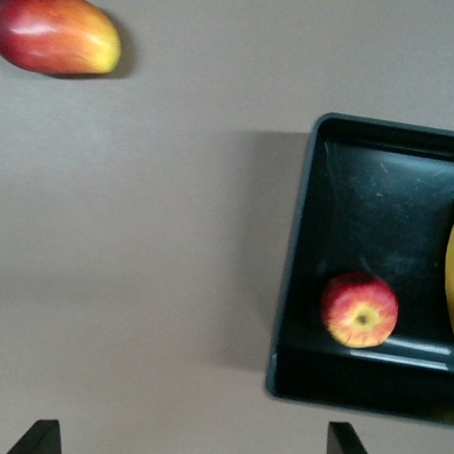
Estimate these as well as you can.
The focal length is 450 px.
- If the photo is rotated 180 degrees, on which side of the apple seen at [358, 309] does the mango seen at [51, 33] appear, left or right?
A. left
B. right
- B
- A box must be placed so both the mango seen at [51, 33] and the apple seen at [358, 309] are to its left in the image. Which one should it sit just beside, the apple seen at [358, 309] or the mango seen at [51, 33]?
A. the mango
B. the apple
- B
